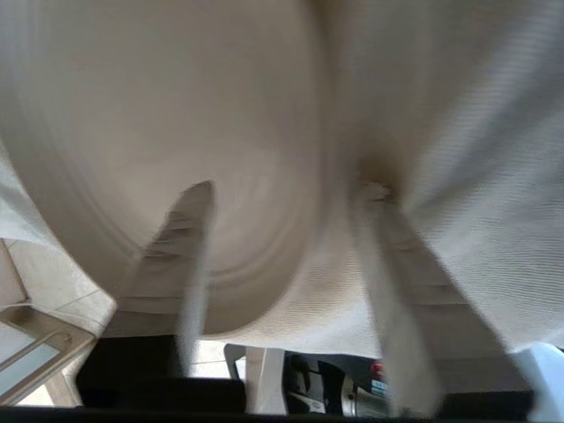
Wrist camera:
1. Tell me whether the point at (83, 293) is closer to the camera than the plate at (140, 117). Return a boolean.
false
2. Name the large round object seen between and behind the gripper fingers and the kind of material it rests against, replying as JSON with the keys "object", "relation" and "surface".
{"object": "pale round dish", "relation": "on", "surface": "light ribbed cloth"}
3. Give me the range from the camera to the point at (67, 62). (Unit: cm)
17.7 cm
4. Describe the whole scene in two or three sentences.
Two gripper fingers reach up from the bottom of the view toward a large, pale, round dish on light ribbed fabric. Beyond the edge of the fabric, a tiled floor and part of a light-coloured piece of furniture show at the lower left. Some dark and metallic items are partly visible at the bottom.
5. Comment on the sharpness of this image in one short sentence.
The image is blurry, especially around the gripper fingers and the large object close to the camera.
